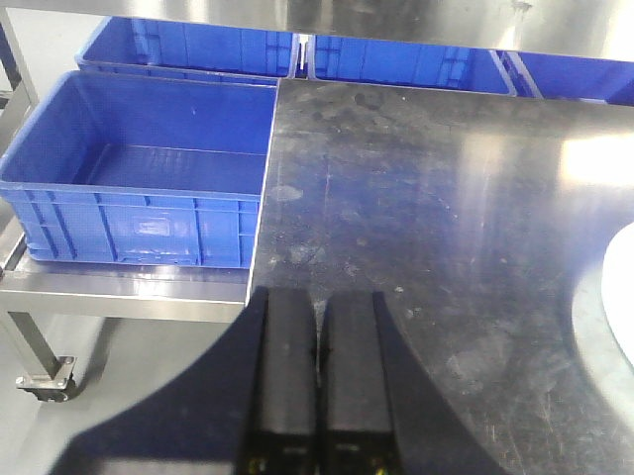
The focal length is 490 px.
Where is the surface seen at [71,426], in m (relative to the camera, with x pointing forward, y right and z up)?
(1.064, -0.498, -0.462)

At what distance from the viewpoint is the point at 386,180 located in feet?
1.277

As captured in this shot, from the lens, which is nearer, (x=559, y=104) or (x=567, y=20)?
(x=567, y=20)

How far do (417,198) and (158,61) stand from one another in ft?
3.515

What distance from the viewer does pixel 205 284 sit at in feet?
2.621

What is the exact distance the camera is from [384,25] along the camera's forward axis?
444 millimetres

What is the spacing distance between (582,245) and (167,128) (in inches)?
31.83

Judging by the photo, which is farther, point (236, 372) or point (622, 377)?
point (622, 377)

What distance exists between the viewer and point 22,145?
2.446 feet

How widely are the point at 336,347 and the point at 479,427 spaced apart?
0.203 metres

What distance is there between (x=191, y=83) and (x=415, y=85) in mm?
490

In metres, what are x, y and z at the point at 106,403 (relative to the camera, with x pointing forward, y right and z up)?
(1.108, -0.441, -0.429)

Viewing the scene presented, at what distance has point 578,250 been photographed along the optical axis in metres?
0.350

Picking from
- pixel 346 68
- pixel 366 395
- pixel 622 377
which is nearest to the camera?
pixel 366 395

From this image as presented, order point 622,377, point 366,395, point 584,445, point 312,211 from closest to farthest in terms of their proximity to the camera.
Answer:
1. point 366,395
2. point 584,445
3. point 622,377
4. point 312,211

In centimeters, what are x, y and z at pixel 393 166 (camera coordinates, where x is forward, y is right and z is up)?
(40.2, 7.4, 3.7)

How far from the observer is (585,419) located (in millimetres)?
263

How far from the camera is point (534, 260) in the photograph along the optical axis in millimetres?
341

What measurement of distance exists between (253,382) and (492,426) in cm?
22.4

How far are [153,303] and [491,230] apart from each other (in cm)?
58.2

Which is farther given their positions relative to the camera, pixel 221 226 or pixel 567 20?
pixel 221 226

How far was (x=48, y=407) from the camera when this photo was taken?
1093 millimetres

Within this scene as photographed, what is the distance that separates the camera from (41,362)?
97.3 centimetres
